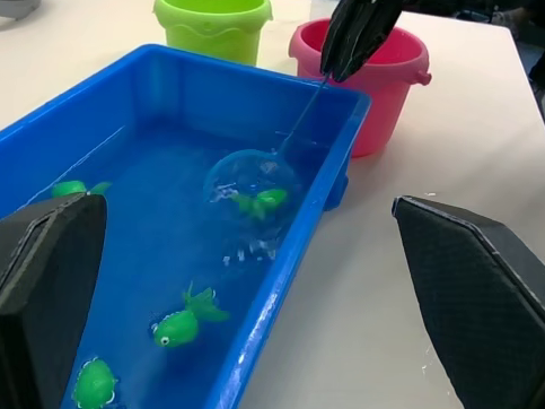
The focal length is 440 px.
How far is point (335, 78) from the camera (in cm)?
31.8
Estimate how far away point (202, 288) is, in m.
0.260
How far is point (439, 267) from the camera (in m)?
0.082
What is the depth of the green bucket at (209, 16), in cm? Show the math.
Real size ≈ 10.5 cm
Opposite edges: (155, 4), (261, 29)
Size in pixels = sqrt((261 - 155)^2 + (29 - 4)^2) = 109 px
Depth = focal length * real size / size in pixels = 440 * 10.5 / 109 = 42.4 cm
